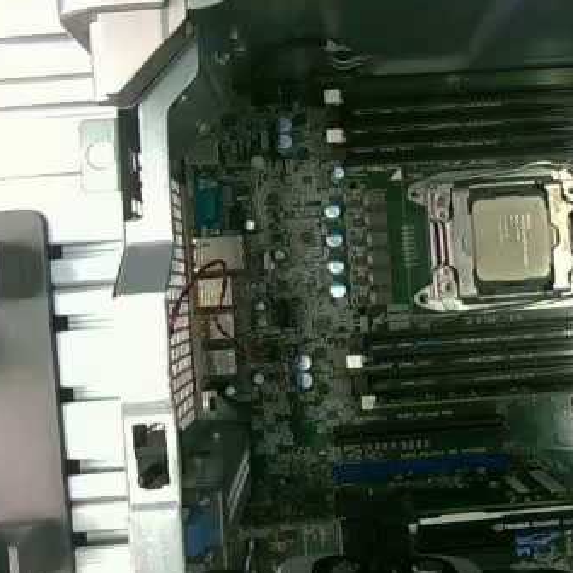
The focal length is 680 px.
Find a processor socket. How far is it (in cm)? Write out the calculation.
Location: (509, 239)
Endpoints: (502, 171), (510, 305)
Apparent size = sqrt((510 - 502)^2 + (305 - 171)^2) = 134 px
Physical size: about 7.1 cm
Depth = focal length * physical size / apparent size = 680 * 7.1 / 134 = 36.0 cm
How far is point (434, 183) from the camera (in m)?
0.36
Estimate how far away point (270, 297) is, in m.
0.35
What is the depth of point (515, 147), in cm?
35.9
